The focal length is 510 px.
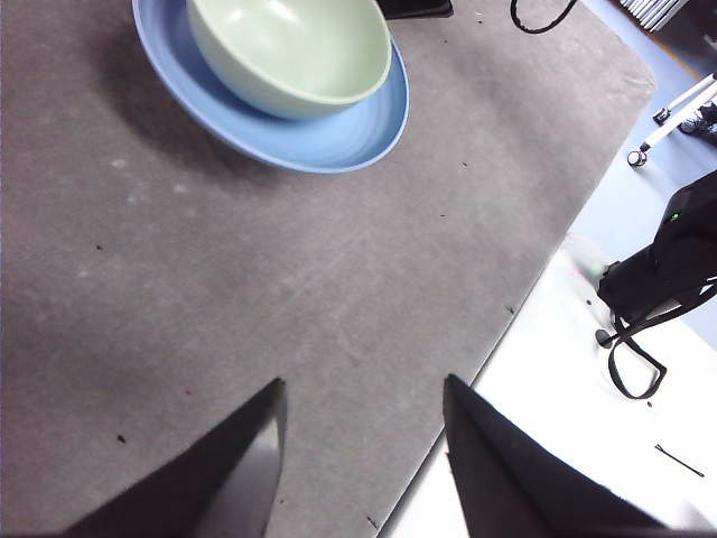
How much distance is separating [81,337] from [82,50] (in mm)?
231

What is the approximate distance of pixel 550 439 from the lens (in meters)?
0.408

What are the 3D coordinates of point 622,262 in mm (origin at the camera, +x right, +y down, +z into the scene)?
(261, -7, 524)

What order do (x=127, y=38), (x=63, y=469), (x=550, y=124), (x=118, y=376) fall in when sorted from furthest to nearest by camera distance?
(x=550, y=124) > (x=127, y=38) > (x=118, y=376) > (x=63, y=469)

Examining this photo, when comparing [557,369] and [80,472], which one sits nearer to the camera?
[80,472]

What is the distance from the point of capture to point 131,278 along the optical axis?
328mm

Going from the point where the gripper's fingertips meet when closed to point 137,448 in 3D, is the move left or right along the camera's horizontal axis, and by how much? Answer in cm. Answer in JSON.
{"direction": "left", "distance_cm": 13.0}

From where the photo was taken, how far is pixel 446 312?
0.426m

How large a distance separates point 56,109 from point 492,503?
1.290 feet

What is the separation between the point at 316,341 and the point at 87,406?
145 mm

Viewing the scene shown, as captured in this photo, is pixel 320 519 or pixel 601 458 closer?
pixel 320 519

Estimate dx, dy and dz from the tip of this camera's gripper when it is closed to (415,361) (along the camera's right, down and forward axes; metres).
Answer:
(0.036, 0.041, 0.267)

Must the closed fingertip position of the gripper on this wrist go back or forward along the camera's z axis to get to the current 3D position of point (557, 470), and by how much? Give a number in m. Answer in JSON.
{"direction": "back", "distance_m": 0.044}

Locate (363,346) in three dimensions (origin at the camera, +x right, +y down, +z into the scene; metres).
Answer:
(-0.003, 0.057, 0.378)

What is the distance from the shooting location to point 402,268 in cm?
42.7

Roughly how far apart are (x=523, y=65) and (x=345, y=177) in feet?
1.188

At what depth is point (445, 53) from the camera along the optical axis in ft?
1.969

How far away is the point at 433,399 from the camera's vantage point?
0.382m

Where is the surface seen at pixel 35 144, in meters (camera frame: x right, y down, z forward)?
(-0.221, -0.084, 0.341)

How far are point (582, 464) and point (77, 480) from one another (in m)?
0.356

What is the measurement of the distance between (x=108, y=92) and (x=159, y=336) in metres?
0.197

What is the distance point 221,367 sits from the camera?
0.327 metres

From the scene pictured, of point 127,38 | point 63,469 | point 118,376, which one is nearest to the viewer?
point 63,469

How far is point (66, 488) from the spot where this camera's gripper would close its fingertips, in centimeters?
22.8

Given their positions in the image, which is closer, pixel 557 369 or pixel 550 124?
pixel 557 369

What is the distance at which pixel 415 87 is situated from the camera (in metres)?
0.546

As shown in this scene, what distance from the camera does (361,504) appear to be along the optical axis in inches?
12.77
